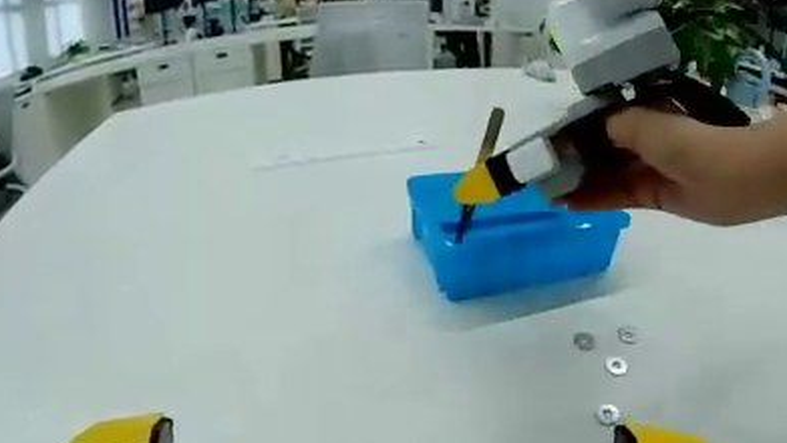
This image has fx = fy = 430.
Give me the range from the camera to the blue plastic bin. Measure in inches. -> 12 in
